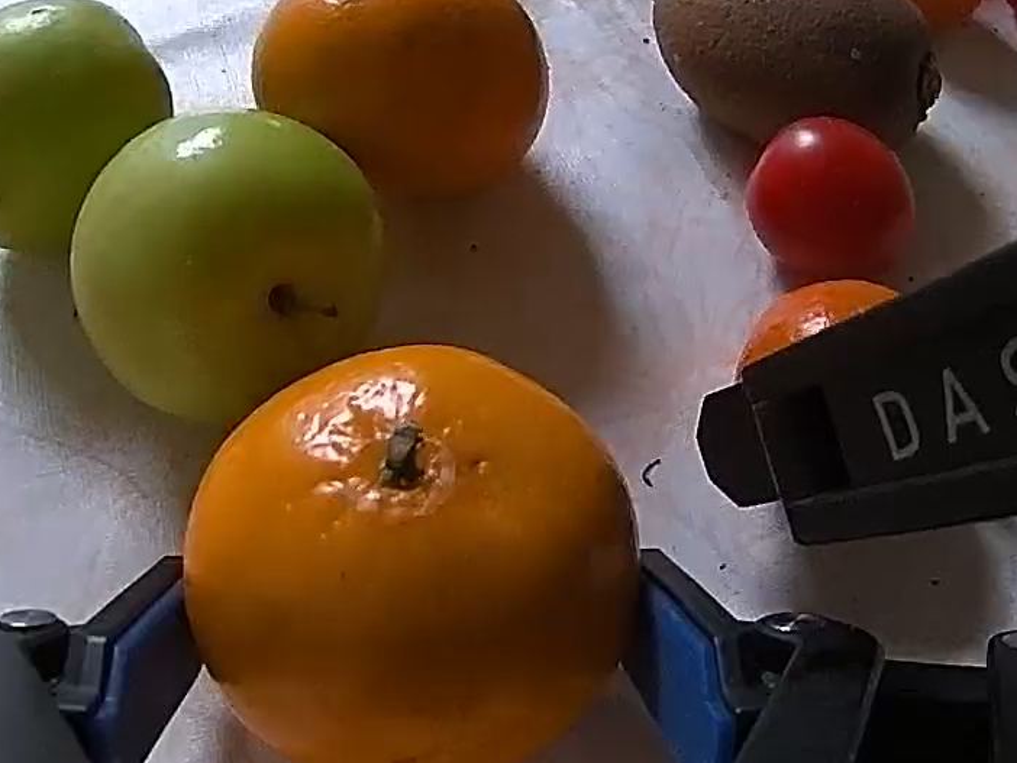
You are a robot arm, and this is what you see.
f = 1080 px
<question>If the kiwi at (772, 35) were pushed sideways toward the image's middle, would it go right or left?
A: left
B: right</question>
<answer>A</answer>
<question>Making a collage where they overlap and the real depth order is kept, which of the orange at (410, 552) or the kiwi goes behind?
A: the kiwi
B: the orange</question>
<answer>A</answer>
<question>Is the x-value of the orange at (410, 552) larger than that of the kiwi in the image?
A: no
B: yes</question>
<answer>A</answer>
